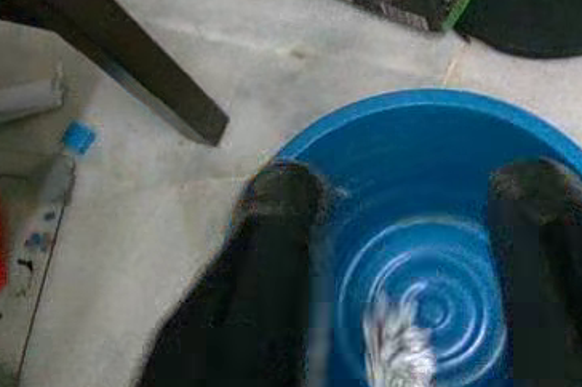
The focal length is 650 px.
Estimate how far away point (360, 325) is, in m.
0.623
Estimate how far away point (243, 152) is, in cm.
71.0
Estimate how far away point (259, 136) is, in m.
0.713
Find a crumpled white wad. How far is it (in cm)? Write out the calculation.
Pixel: (405, 381)
Edges: (367, 380), (434, 354)
Apparent size = √((434 − 367)² + (380 − 354)²) = 72 px
Actual size ≈ 6.7 cm
Depth = focal length × actual size / apparent size = 650 × 6.7 / 72 = 60.5 cm
